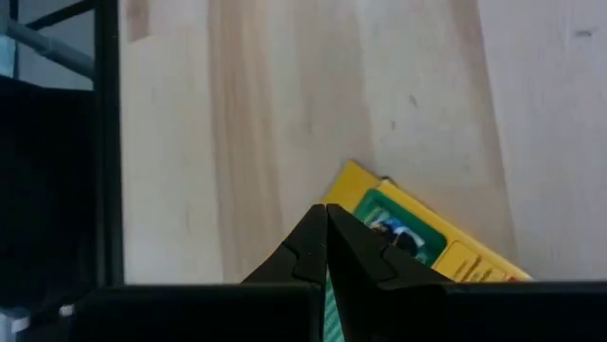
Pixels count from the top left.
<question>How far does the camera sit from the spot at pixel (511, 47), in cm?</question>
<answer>11.6 centimetres</answer>
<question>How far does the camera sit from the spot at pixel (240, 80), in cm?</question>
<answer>15.4 centimetres</answer>
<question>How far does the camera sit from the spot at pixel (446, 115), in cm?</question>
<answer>12.2 centimetres</answer>
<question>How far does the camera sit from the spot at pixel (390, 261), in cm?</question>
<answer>6.7 centimetres</answer>
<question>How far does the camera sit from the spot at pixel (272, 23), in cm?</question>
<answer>15.1 centimetres</answer>
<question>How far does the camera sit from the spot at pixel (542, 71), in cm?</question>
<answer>11.2 centimetres</answer>
